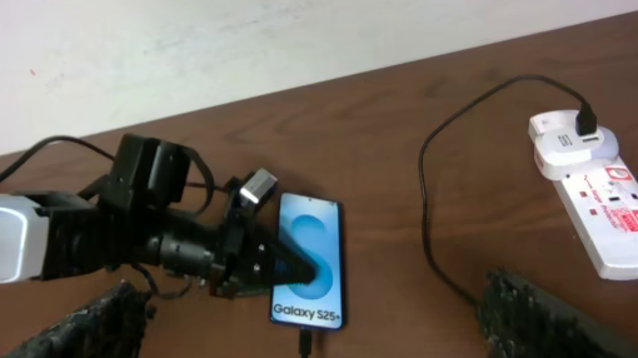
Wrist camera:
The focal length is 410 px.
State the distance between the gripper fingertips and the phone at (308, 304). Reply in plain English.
The phone at (308, 304) is located 330 millimeters from the end effector's fingertips.
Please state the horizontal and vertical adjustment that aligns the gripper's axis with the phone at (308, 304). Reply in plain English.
To center the phone at (308, 304) on the tool axis, the gripper moves 7 millimeters to the right and 224 millimeters down.
